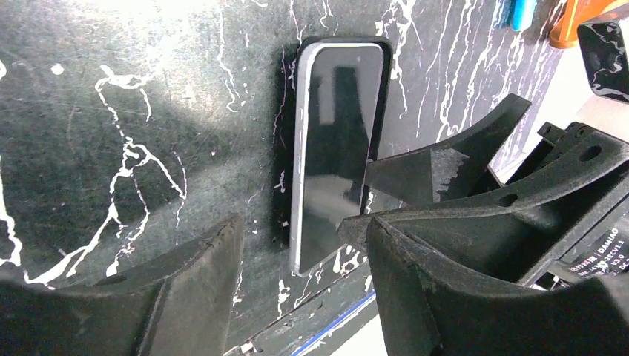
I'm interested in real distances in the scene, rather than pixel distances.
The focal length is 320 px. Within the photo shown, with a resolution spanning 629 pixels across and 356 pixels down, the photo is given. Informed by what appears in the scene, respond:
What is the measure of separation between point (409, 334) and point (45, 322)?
0.08 meters

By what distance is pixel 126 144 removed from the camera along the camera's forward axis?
13.3cm

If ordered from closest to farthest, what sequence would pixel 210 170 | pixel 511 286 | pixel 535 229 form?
pixel 511 286 → pixel 535 229 → pixel 210 170

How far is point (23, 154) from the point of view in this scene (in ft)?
0.36

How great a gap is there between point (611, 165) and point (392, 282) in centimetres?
9.0

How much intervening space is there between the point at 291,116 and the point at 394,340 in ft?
0.42

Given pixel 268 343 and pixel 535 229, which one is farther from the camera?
pixel 268 343

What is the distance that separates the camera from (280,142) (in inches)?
7.49

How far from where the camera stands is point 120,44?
117 mm

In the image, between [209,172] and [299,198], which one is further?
[299,198]

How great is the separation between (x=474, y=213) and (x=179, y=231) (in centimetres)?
14.3

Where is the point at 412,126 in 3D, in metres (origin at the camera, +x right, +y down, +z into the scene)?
(0.094, -0.050, 0.290)

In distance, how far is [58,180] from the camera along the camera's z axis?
4.79 inches

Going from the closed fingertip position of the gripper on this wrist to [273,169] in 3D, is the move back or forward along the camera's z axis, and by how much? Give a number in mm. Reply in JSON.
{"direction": "forward", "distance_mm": 46}

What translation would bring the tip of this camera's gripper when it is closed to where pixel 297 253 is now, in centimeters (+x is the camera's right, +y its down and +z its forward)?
(-0.5, 3.1, 6.7)

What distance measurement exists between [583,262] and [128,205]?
0.22m

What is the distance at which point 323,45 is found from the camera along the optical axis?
15.9 centimetres

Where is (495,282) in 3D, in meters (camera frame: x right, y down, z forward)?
(0.042, 0.023, 0.071)

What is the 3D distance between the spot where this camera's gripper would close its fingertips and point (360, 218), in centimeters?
3.2

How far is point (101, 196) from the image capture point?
135 millimetres

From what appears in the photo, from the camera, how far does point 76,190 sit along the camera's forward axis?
0.417ft

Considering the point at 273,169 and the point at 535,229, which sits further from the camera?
the point at 273,169

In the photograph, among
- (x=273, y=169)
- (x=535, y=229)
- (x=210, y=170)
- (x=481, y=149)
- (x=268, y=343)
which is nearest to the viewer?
(x=535, y=229)

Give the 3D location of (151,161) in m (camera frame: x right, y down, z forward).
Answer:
(-0.070, -0.009, 0.143)

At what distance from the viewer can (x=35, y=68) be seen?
4.11 inches

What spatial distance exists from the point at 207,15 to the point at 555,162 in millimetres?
158

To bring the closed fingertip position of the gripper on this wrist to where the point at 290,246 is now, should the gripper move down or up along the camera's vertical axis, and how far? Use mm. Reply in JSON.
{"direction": "down", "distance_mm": 26}
